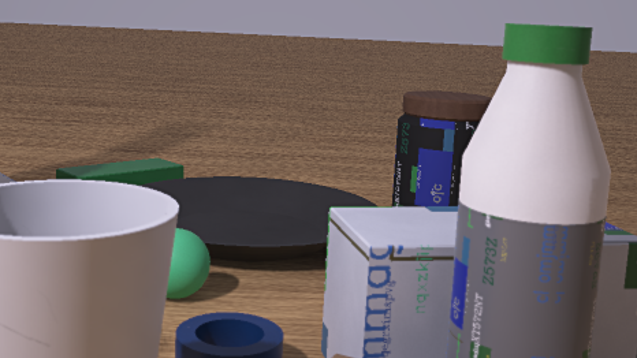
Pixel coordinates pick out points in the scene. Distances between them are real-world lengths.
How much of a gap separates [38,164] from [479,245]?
1.985 feet

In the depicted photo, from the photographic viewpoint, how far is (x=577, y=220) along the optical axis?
0.918 feet

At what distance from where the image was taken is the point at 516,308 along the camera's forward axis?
28.6cm

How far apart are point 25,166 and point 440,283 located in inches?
22.21

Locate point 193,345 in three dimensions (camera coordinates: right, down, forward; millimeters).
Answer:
(-55, 73, 353)

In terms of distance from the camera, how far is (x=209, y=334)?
1.253ft

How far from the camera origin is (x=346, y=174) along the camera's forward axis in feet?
2.73

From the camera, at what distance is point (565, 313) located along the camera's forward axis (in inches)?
11.27

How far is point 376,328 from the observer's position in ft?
1.09

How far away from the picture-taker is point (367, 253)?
328mm

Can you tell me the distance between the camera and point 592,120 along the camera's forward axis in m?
0.29

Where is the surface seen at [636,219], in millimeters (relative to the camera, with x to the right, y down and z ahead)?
(277, 34, 714)

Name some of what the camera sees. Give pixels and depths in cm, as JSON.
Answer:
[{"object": "bottle", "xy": [526, 264], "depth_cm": 28.2}, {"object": "plate", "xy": [256, 215], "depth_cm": 63.3}]
